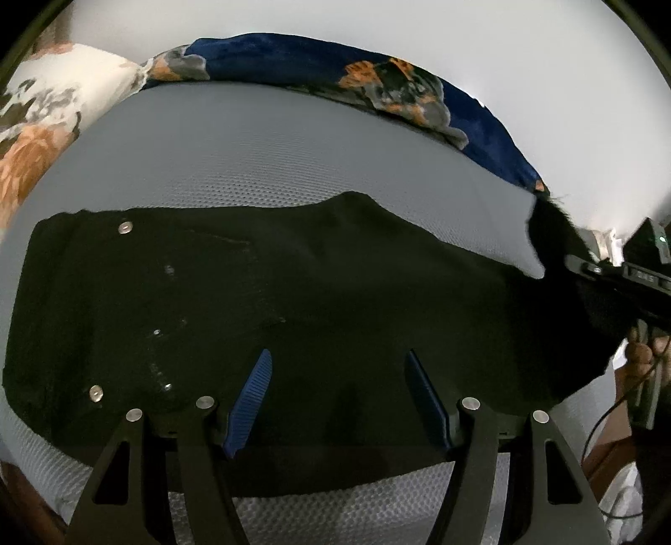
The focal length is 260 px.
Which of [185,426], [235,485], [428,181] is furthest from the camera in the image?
[428,181]

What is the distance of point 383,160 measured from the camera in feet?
1.058

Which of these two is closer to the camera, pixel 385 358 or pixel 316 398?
pixel 316 398

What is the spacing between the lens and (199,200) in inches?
7.98

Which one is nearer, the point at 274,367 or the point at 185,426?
the point at 185,426

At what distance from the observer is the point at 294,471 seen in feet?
0.382

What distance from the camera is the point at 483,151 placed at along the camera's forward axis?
1.417ft

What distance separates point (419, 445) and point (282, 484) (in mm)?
94

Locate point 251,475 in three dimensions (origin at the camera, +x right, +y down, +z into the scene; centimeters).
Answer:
(-4.6, 10.5, 10.8)

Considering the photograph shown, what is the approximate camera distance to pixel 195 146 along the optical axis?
0.779ft

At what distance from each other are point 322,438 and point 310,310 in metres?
0.086

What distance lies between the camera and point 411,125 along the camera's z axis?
441 mm

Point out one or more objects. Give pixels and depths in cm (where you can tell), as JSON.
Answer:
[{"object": "dark blue floral blanket", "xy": [377, 79], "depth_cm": 35.2}, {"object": "white wall", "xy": [420, 25]}, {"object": "grey mesh mattress", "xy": [260, 159]}]

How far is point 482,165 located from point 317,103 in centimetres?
37.2

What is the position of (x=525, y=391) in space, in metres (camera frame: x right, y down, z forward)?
(0.193, 0.109, 0.193)

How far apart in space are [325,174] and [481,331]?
230mm

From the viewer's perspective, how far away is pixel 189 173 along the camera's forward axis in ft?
0.704

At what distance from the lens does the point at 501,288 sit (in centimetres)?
25.7
